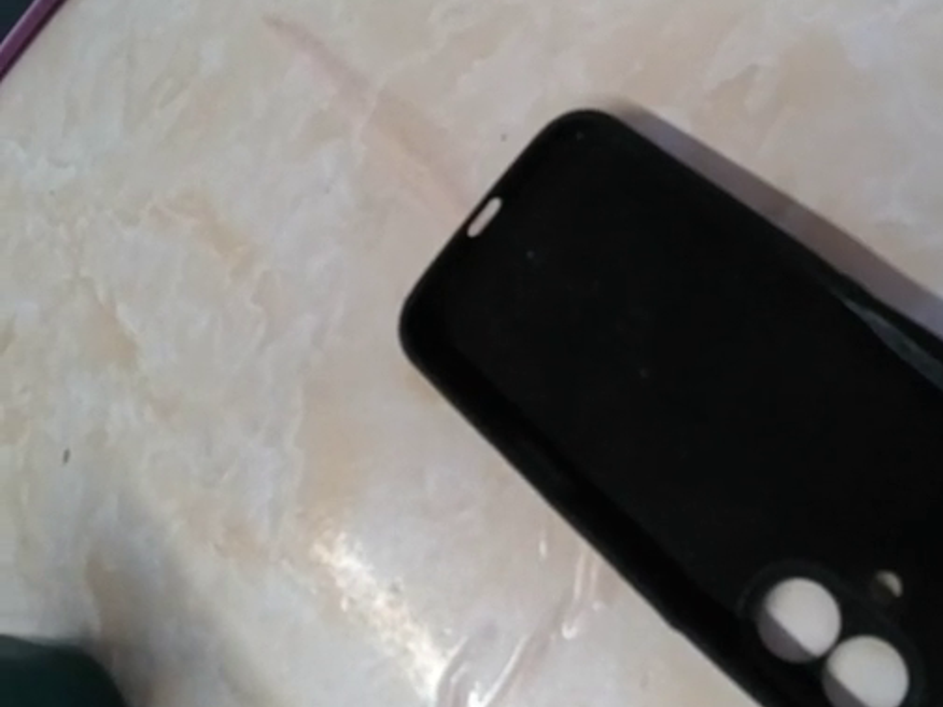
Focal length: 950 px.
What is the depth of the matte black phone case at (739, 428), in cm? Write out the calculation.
Physical size ≈ 7.7 cm
Edges: (622, 572), (857, 285)
Apparent size = √((857 - 622)² + (572 - 285)²) = 371 px
Distance = focal length × physical size / apparent size = 950 × 7.7 / 371 = 19.7 cm
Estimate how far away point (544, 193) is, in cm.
22.9
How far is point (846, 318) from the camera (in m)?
0.192
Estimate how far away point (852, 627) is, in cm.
17.9
